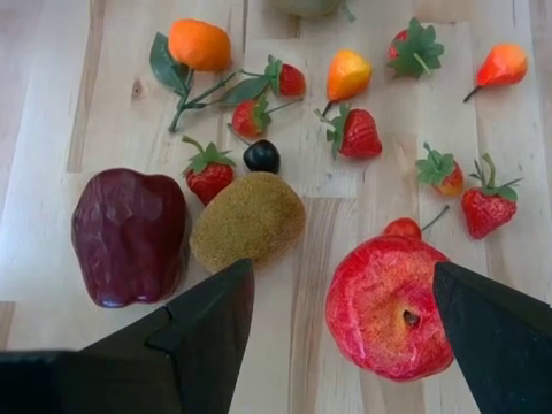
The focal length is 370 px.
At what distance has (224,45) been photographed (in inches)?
10.59

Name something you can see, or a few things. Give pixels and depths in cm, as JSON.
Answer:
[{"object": "red fruit", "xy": [386, 305], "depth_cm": 17.9}]

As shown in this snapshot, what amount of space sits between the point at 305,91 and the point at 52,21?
223 mm

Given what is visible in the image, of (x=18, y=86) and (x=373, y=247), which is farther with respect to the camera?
(x=18, y=86)

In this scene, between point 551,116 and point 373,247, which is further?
point 551,116

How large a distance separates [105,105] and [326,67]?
0.174m

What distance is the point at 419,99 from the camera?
0.873ft

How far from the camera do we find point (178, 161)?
283mm

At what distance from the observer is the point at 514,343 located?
6.7cm

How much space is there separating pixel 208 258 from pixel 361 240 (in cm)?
10.3

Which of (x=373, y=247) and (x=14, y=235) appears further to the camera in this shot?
(x=14, y=235)

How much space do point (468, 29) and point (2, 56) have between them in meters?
0.374

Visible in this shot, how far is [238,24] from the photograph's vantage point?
0.301 m

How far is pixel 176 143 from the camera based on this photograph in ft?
0.941

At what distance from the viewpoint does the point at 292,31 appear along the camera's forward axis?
11.54 inches

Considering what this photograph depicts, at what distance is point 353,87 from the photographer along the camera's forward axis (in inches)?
10.22

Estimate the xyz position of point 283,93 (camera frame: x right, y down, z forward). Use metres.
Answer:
(0.006, -0.082, 0.272)

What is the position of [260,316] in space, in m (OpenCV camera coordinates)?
(-0.010, 0.074, 0.252)
